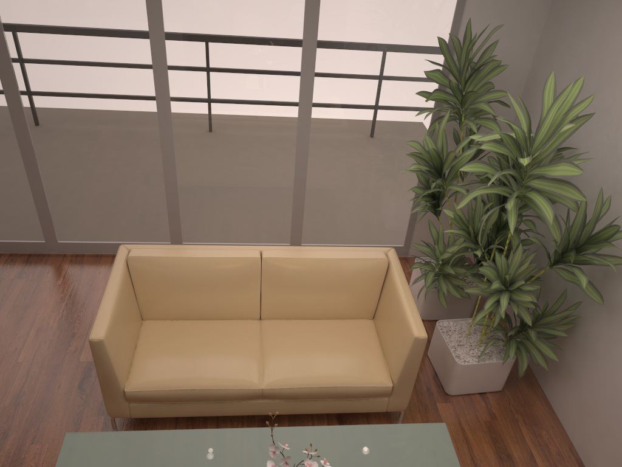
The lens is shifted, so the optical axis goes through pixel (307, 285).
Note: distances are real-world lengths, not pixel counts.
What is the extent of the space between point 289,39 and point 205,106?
29.8 inches

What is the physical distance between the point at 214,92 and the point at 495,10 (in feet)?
6.60

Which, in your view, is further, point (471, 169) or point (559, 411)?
point (559, 411)

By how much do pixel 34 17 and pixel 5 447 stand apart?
2666 mm

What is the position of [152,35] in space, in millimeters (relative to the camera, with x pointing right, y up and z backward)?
(-1020, 1652, -3546)

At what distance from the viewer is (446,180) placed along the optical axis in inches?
140

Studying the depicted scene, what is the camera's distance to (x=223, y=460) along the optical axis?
8.15 ft

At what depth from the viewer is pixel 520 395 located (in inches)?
145

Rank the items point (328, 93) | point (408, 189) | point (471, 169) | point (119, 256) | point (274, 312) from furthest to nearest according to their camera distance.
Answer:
point (408, 189)
point (328, 93)
point (274, 312)
point (119, 256)
point (471, 169)

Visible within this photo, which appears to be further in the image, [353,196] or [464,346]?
[353,196]

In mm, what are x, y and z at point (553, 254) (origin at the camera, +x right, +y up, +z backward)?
(1372, 173, -2984)

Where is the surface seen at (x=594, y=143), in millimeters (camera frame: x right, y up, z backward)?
(1706, 845, -3183)

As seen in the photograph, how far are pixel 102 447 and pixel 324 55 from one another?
2.86 m

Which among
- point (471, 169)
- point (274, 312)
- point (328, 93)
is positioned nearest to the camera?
point (471, 169)

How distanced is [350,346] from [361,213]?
1591mm

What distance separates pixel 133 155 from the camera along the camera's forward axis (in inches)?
160

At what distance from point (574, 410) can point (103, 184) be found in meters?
3.72

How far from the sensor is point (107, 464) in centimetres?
242

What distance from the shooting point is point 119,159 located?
4.07m

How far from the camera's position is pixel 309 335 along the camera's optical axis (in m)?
3.39

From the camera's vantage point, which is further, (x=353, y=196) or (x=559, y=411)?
(x=353, y=196)

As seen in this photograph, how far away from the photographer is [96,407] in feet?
11.0

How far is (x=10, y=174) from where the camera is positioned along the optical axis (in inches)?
160
